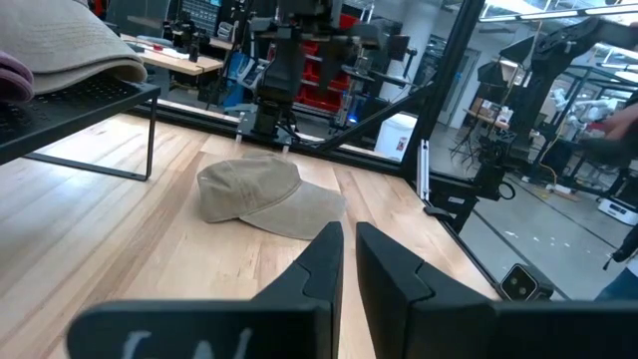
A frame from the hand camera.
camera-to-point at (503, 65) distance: 4.26 m
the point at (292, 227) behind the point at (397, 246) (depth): 0.37 m
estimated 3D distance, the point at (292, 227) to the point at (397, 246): 0.38 m
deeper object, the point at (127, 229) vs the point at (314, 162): the point at (314, 162)
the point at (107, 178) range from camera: 0.44 m
